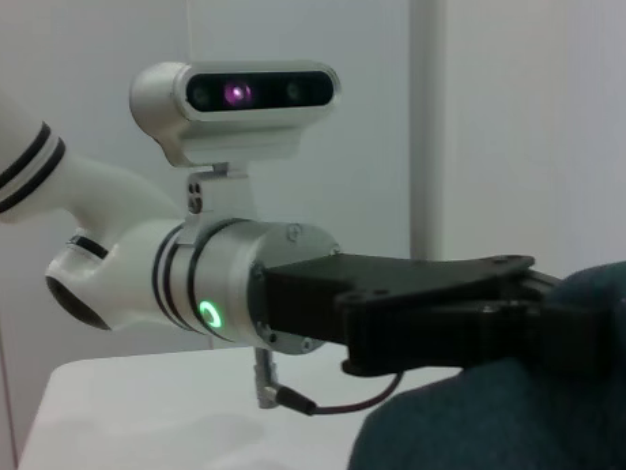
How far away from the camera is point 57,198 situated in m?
0.43

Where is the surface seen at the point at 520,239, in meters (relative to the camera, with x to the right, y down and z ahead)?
(0.246, 0.005, 0.989)

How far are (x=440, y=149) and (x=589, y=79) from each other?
13.29 inches

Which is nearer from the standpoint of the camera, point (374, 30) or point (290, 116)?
point (290, 116)

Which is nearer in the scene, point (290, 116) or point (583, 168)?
point (290, 116)

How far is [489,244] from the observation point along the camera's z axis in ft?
3.48

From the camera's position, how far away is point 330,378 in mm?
700

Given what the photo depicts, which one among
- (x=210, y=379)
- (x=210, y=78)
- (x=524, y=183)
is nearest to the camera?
(x=210, y=78)

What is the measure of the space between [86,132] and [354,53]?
1.212 feet

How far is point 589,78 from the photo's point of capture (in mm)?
816

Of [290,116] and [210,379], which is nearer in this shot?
[290,116]

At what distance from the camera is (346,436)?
0.59m

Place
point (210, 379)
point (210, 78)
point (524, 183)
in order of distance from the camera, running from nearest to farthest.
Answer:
1. point (210, 78)
2. point (210, 379)
3. point (524, 183)

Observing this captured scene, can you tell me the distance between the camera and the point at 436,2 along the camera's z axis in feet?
3.62

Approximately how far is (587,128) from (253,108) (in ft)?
1.78

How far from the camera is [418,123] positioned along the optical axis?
114.7cm

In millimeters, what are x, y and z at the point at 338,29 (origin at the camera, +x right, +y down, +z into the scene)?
(33, -268, 1083)

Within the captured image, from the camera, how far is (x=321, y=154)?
1.14 m

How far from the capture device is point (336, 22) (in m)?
1.08

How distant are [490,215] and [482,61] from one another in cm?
19.0

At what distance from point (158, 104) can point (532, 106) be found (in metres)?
0.64

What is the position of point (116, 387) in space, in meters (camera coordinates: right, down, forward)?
(-0.155, 0.120, 0.643)

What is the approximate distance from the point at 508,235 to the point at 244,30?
42.3 centimetres
